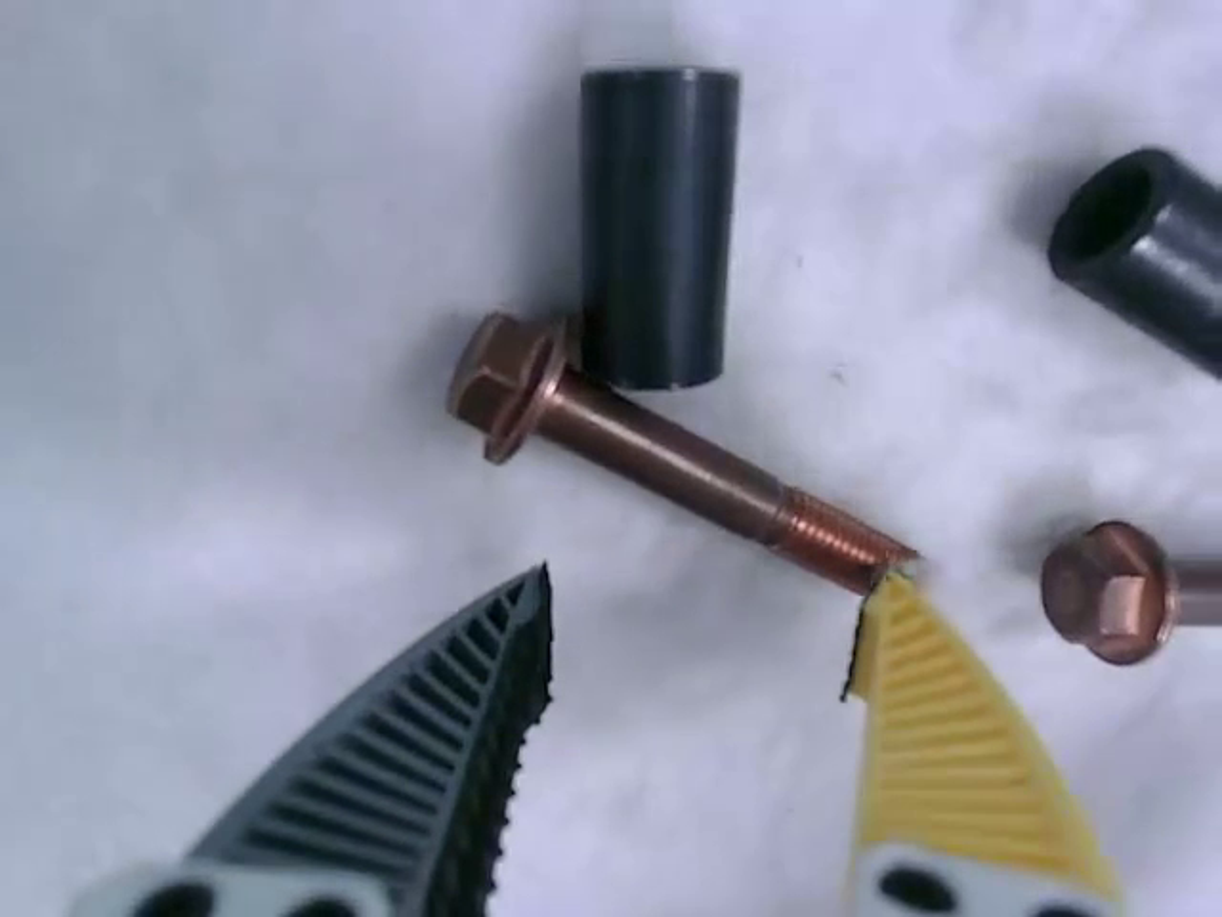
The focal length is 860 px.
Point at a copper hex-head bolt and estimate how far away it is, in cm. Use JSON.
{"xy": [1117, 597], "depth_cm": 12.3}
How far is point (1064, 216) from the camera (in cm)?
11.5
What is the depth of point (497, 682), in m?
0.104
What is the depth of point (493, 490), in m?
0.128
